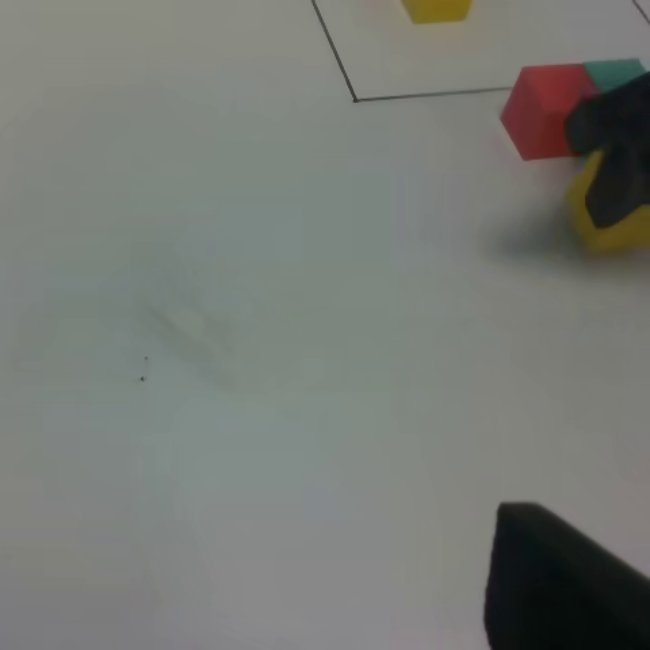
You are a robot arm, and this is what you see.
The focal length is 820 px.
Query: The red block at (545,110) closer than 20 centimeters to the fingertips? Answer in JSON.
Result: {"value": false}
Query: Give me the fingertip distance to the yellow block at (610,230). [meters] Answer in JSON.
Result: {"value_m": 0.402}
